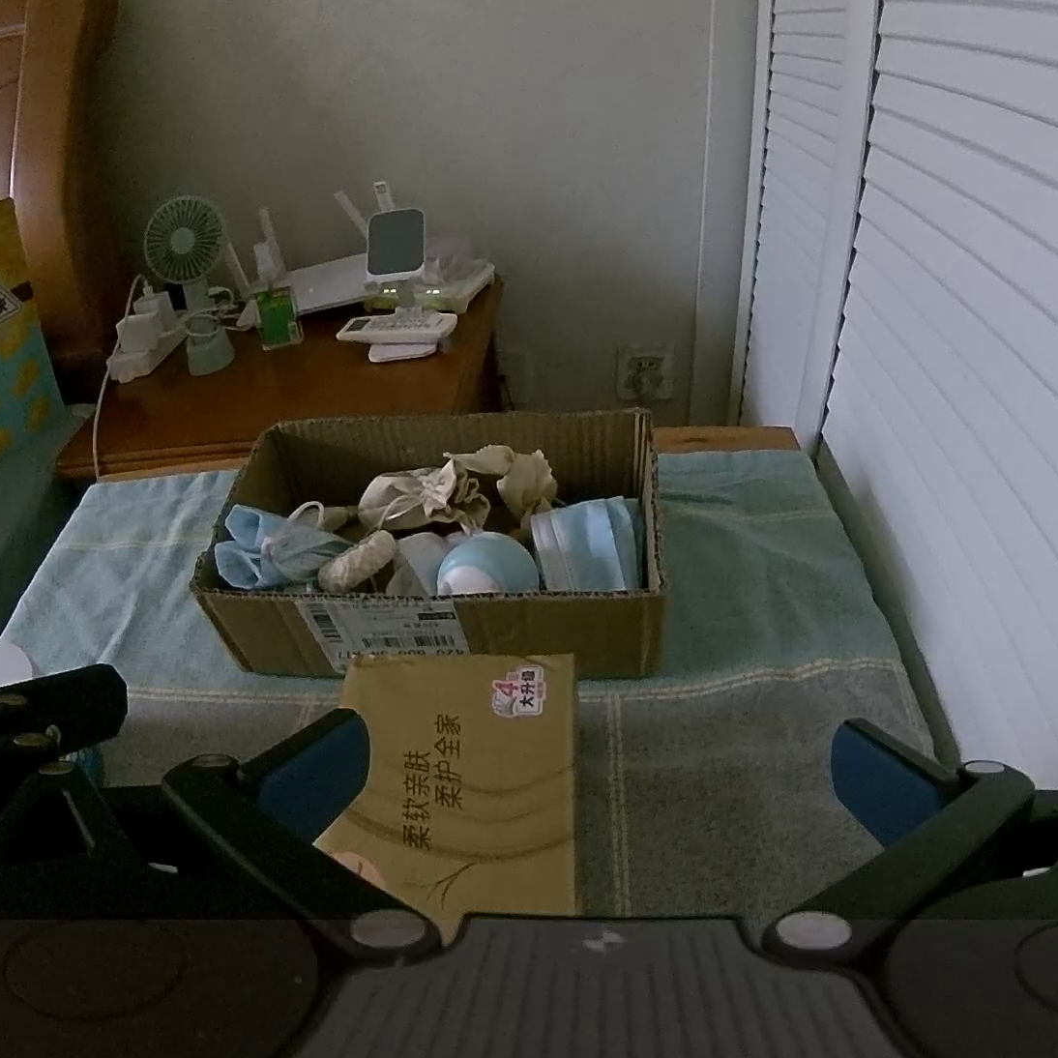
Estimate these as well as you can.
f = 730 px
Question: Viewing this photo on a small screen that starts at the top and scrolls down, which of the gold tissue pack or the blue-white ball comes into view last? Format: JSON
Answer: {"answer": "the gold tissue pack"}

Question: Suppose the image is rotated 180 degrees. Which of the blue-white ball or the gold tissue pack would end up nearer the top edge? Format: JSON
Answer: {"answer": "the gold tissue pack"}

